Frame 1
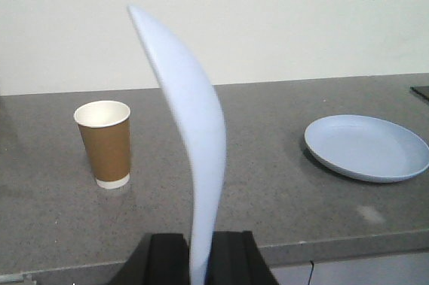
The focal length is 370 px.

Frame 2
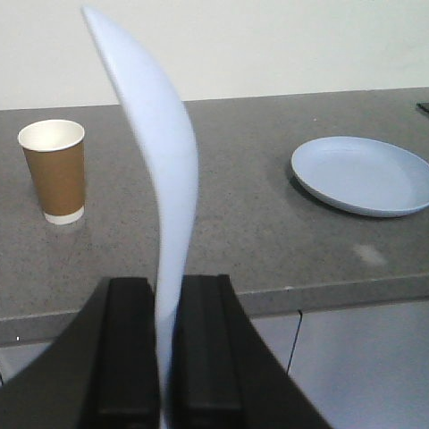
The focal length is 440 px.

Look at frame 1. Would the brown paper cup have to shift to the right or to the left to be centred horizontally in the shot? right
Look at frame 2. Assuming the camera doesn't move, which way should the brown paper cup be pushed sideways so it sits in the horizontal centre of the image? right
